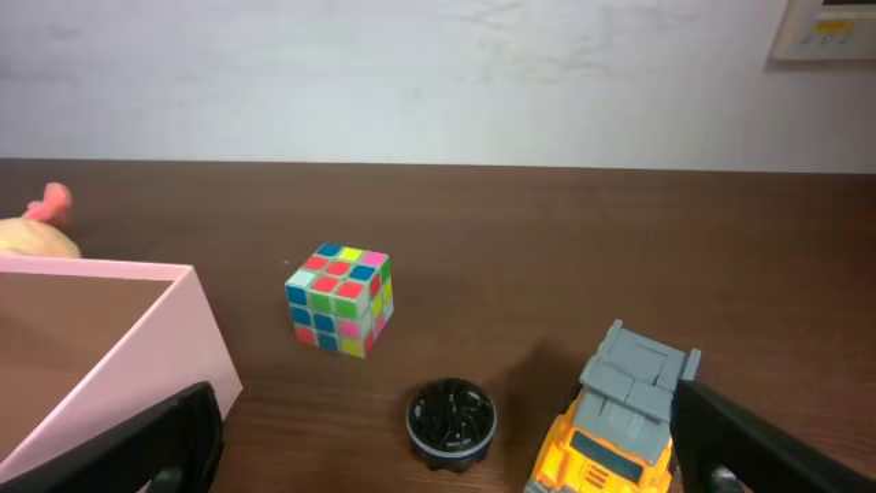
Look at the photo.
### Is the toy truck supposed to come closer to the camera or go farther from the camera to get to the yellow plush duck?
Farther.

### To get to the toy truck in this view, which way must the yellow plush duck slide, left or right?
Right.

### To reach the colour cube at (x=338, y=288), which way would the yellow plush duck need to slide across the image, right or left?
Right.

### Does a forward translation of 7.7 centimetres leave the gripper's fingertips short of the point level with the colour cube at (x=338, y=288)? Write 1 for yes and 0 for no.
1

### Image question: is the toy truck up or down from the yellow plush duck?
Down.

